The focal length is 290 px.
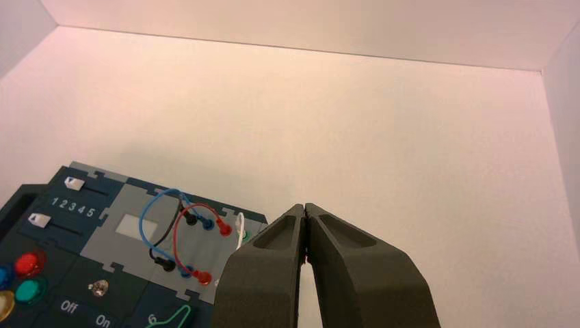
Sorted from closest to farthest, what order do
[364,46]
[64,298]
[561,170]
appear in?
[64,298] < [561,170] < [364,46]

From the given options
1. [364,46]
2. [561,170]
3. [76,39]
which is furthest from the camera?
[76,39]

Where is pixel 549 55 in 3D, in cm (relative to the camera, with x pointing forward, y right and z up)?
(50.5, 45.6, 18.8)

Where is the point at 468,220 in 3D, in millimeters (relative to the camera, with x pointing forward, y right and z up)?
(414, 258, -83)

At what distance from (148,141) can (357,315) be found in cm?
54.7

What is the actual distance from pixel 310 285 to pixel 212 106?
37.2 centimetres

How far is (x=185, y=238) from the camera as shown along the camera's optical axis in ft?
1.133

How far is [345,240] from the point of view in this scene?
0.094 m

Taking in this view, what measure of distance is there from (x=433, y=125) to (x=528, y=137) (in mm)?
149

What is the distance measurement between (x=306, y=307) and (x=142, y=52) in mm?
645

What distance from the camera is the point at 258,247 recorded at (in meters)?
0.088

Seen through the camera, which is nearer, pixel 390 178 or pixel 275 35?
pixel 390 178

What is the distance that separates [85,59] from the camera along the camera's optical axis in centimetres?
67.5

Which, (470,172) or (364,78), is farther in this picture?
(364,78)

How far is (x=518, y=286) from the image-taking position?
366 millimetres

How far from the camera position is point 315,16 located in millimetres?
556

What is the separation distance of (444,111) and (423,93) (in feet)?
0.169

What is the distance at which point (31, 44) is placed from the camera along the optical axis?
717mm

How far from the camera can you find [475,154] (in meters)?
0.467

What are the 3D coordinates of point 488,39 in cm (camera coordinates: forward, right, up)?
(50.5, 35.0, 21.6)

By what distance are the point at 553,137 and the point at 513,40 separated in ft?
0.585

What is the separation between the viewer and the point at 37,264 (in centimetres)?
34.0

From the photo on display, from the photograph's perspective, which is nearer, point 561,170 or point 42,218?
point 42,218
